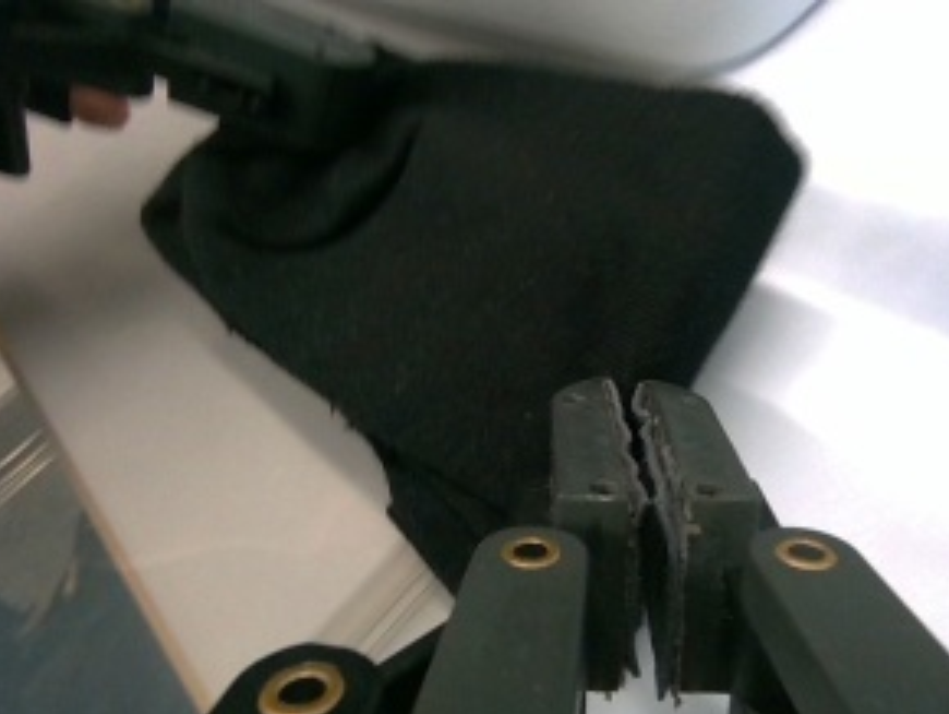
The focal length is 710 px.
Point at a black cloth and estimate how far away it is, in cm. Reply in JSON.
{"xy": [463, 263], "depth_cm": 12.9}
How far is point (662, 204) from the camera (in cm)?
10.6
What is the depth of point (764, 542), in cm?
6.5
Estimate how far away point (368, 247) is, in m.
0.15
